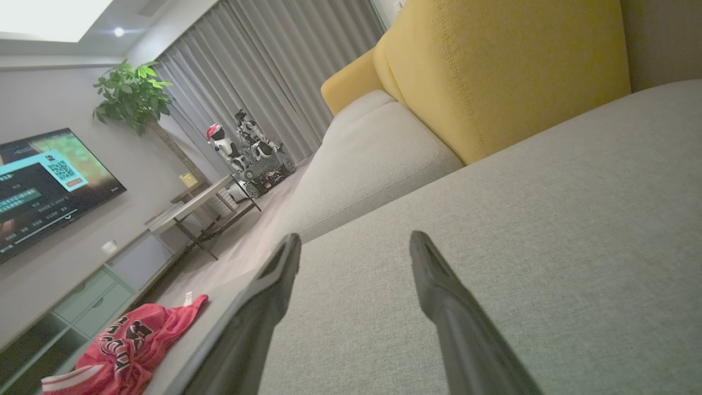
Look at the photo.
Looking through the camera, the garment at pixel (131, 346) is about 43 cm away.
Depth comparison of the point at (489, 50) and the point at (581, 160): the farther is the point at (489, 50).
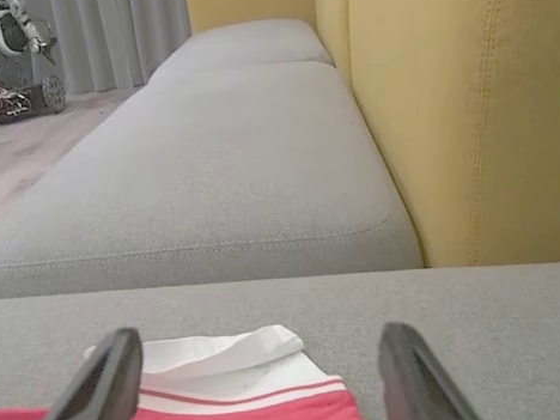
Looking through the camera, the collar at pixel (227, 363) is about 35 cm away.
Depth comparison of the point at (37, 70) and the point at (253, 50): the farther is the point at (37, 70).
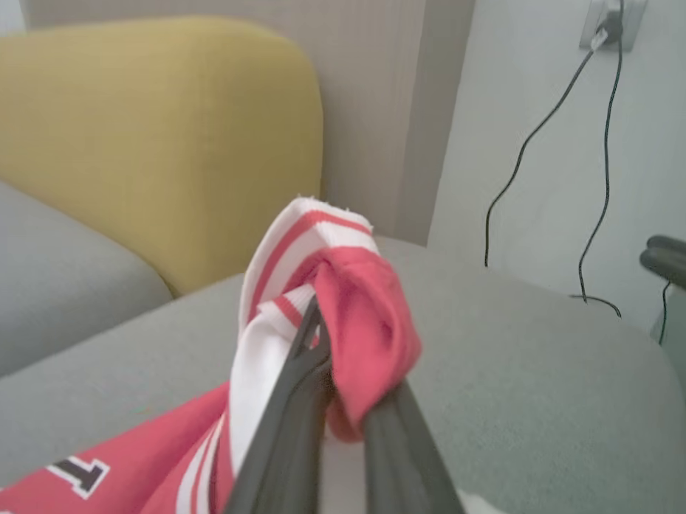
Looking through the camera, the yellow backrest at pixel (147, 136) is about 55 cm away.
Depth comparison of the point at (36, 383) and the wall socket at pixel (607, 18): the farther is the wall socket at pixel (607, 18).
